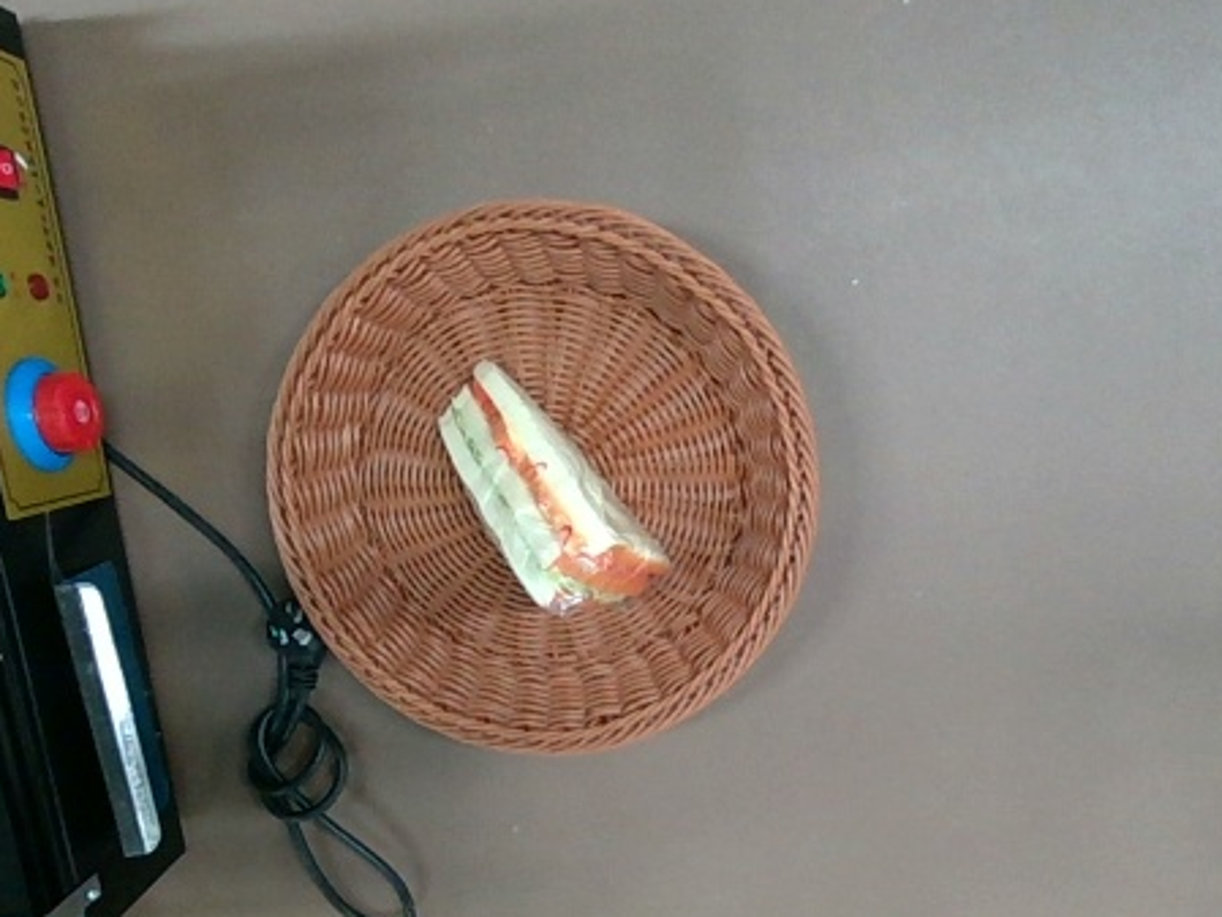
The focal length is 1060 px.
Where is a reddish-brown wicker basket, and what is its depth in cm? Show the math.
Position in the image: (613, 322)
Endpoints: (268, 477), (815, 477)
Apparent size = 815 − 268 = 547 px
Real size ≈ 29.1 cm
Depth = focal length × real size / apparent size = 1060 × 29.1 / 547 = 56.4 cm
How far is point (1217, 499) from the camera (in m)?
0.60
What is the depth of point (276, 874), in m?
0.69
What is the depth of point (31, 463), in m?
0.53
